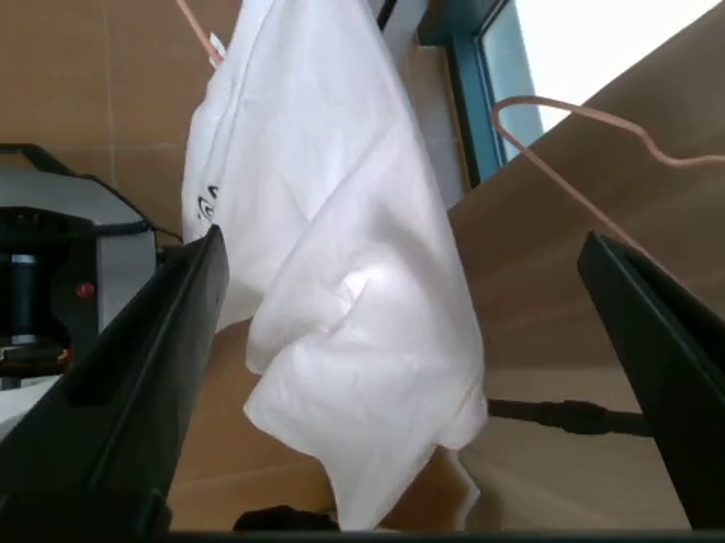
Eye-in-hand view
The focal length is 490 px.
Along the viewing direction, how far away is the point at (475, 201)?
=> 104.6 cm
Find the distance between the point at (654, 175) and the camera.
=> 64.6 cm
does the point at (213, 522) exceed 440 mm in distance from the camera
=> yep
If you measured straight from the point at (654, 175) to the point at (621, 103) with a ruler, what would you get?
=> 10.8 cm
